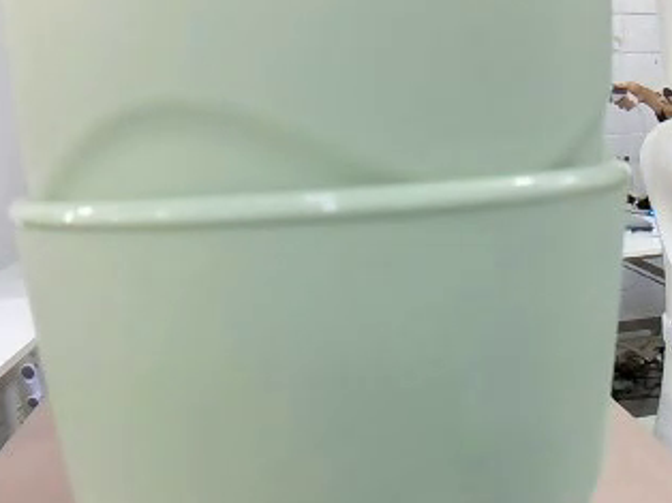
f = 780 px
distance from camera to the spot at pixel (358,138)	6.4 centimeters
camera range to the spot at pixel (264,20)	6.2 centimeters
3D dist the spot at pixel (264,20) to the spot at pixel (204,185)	1.5 centimeters
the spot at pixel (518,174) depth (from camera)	6.9 centimeters
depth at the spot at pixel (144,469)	7.5 centimeters
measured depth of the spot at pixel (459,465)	7.3 centimeters
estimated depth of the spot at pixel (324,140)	6.4 centimeters
